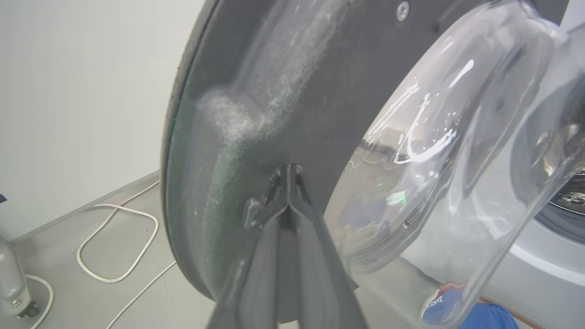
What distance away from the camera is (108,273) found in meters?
0.607

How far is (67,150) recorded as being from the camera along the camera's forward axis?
613 mm

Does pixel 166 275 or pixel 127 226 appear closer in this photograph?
pixel 166 275

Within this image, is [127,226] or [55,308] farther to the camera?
[127,226]

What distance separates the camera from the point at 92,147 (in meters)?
0.654

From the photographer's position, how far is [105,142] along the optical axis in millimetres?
669

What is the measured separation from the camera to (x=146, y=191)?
0.875 meters

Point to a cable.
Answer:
(141,292)

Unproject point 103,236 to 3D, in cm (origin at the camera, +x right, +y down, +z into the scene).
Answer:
(-60.1, 25.2, 70.2)

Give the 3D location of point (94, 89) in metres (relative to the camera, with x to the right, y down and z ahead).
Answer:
(-0.528, -0.187, 0.587)

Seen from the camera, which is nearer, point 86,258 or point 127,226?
point 86,258

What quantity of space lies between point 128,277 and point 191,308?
0.702 feet

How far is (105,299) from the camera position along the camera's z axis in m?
0.552

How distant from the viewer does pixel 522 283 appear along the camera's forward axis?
441mm

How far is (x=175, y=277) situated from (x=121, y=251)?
208mm

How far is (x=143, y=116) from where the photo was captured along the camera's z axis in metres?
0.705

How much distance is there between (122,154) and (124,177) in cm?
9.6

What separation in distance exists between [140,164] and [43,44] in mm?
414
